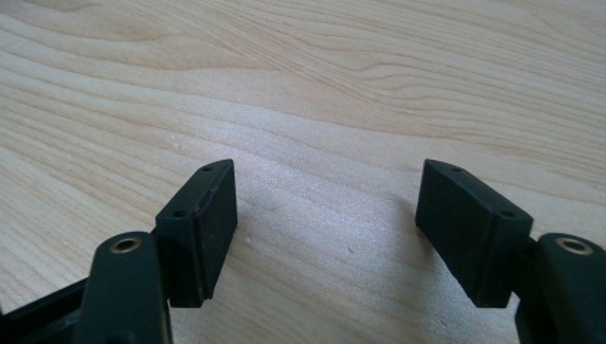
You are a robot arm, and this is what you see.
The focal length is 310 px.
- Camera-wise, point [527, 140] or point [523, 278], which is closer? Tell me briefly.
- Measured from the camera, the closer of point [527, 140] and point [523, 278] is point [523, 278].
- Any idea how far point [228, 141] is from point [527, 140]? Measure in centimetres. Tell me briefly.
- The distance from point [228, 141] to point [527, 140] is 11.6 centimetres.
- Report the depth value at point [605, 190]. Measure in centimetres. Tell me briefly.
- In camera coordinates, point [605, 190] has a depth of 11.1 centimetres.
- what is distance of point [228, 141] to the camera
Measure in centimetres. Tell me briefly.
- From the viewpoint of this photo, point [228, 141] is 12.1 centimetres away.
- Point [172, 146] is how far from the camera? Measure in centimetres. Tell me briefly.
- Seen from the camera, point [172, 146] lies at a depth of 12.0 centimetres.
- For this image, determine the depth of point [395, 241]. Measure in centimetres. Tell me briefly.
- From where the picture was taken, point [395, 241] is about 10.2 centimetres away.
